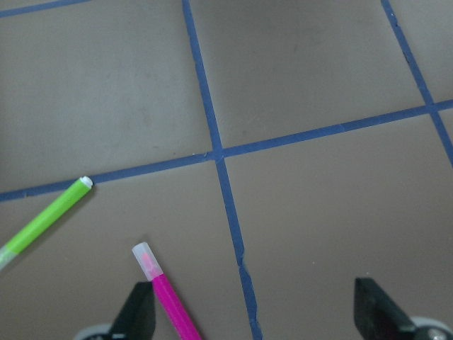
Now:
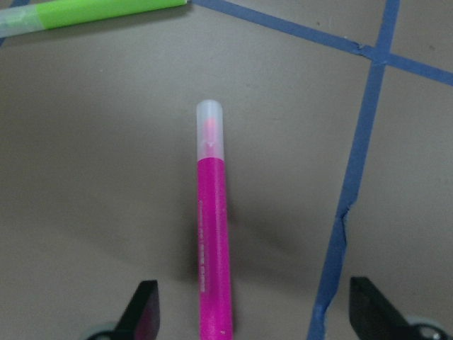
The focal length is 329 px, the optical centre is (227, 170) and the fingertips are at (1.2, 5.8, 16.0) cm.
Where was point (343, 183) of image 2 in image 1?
[233, 244]
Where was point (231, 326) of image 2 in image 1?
out of view
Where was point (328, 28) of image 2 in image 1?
[181, 153]
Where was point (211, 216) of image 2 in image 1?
[174, 313]
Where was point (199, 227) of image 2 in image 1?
[171, 322]
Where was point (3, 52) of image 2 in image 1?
out of view
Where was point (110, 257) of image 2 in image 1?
out of view
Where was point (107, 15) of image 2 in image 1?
[49, 225]
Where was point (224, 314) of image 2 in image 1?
out of view
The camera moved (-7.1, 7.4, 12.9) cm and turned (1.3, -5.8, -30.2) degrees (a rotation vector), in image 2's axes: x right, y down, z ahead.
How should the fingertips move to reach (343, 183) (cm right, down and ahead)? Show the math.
In image 1: (233, 244)
Lens distortion: small
With the camera's turn undone = (233, 244) rotated by (-1.3, 5.8, 30.2) degrees = (225, 253)
Parallax in x = 225 - 343 = -118 px
Pixels from centre = 225 - 227 = -2 px
Depth = (focal length · move right - pixels from centre · move ahead) / parallax = (329 · (-7.1) - (-2) · 12.9) / (-118) = (-2335.9 - (-25.8)) / (-118) = -2310.1 / (-118) = 19.6 cm
Right of the camera = (x - centre x) · depth / focal length = (343 - 227) · 19.6 / 329 = 6.9 cm
Down from the camera = (y - centre y) · depth / focal length = (183 - 170) · 19.6 / 329 = 0.8 cm
From the fingertips = (right, down, depth) - fingertips = (6.9, 0.8, 19.6) - (1.2, 5.8, 16.0) = (5.7, -5.0, 3.6) cm
Would the fingertips close on that exact spot? no
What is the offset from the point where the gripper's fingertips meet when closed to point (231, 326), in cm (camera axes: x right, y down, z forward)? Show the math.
In image 1: out of view, so can't triangulate
Estimated depth ≈ 16.3 cm
Right of the camera = (x - centre x) · depth / focal length = (231 - 227) · 16.3 / 329 = 0.2 cm
Down from the camera = (y - centre y) · depth / focal length = (326 - 170) · 16.3 / 329 = 7.7 cm
From the fingertips = (right, down, depth) - fingertips = (0.2, 7.7, 16.3) - (1.2, 5.8, 16.0) = (-1.0, 1.9, 0.3) cm
Would the fingertips close on that exact spot? no
